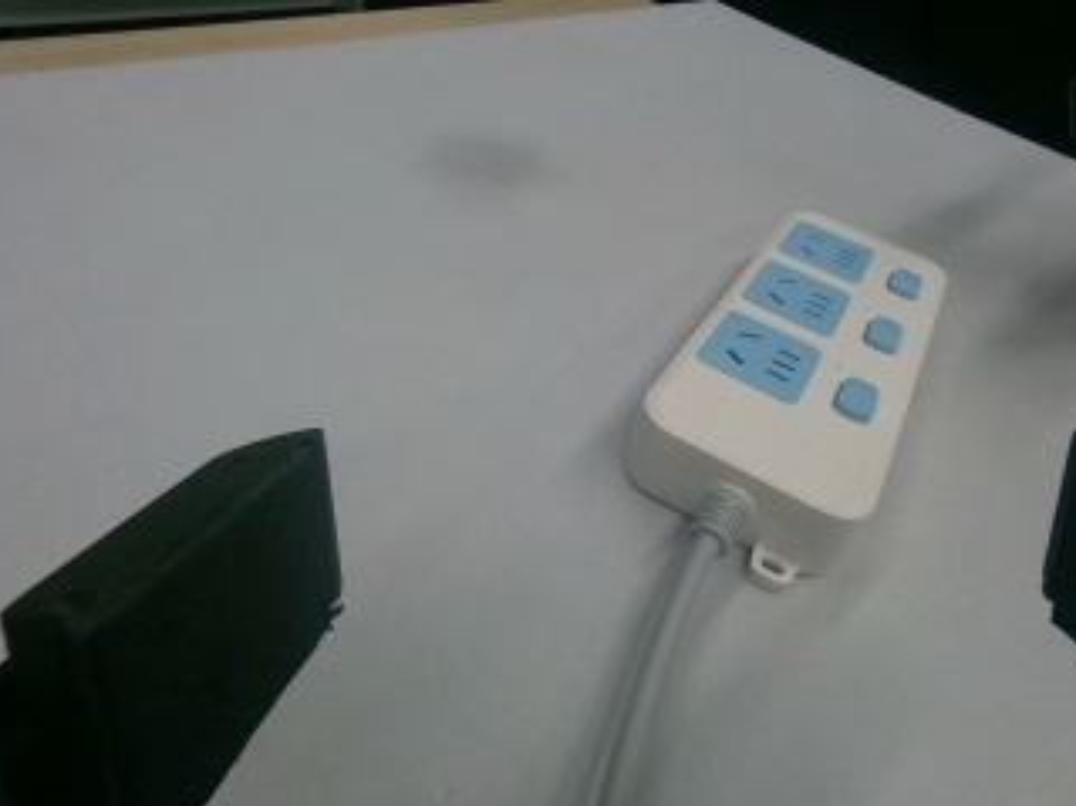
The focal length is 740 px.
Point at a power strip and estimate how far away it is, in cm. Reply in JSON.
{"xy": [774, 403], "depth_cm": 22.1}
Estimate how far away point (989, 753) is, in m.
0.186
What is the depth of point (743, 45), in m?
0.554
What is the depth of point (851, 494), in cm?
20.1
